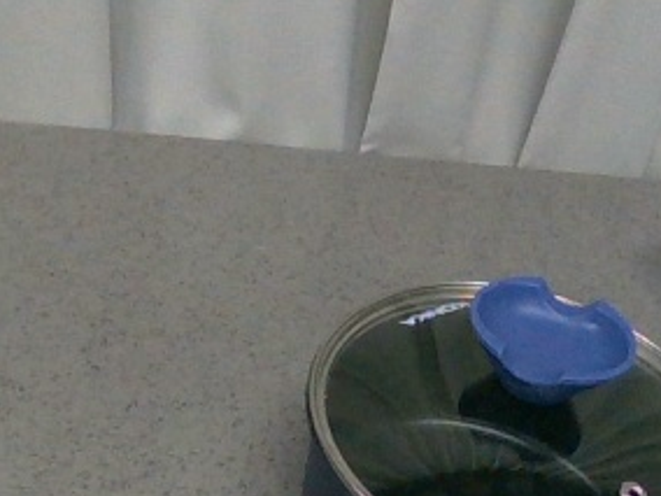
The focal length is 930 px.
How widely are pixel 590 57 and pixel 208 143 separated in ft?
0.953

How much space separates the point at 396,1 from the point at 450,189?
14.8 centimetres

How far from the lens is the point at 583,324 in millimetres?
374

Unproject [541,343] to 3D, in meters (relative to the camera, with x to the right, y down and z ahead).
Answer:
(0.079, 0.036, 0.363)

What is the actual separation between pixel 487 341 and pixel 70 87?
464 millimetres

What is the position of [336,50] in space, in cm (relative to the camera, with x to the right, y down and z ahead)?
(0.3, -14.6, 68.8)

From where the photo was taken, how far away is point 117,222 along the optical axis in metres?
0.622

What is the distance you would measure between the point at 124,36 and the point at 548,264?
0.352m

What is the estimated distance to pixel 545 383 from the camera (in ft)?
1.126

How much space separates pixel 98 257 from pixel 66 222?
47 mm

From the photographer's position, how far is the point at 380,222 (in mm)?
665

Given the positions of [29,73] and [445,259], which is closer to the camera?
[445,259]

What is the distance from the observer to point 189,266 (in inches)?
23.19

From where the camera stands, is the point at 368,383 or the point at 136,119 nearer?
the point at 368,383

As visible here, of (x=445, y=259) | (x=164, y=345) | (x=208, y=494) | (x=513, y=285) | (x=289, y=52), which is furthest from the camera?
(x=289, y=52)

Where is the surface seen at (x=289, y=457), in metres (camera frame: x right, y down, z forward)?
(-0.021, 0.104, 0.465)

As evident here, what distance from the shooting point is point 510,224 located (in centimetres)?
68.5

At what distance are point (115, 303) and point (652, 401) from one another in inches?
11.71

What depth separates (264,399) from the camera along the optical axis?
0.497 metres

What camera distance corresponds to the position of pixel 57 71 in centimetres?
69.4

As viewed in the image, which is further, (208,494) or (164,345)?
(164,345)

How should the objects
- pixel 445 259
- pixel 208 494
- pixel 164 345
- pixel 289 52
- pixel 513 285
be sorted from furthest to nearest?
pixel 289 52 > pixel 445 259 > pixel 164 345 > pixel 208 494 > pixel 513 285

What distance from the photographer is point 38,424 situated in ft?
1.497
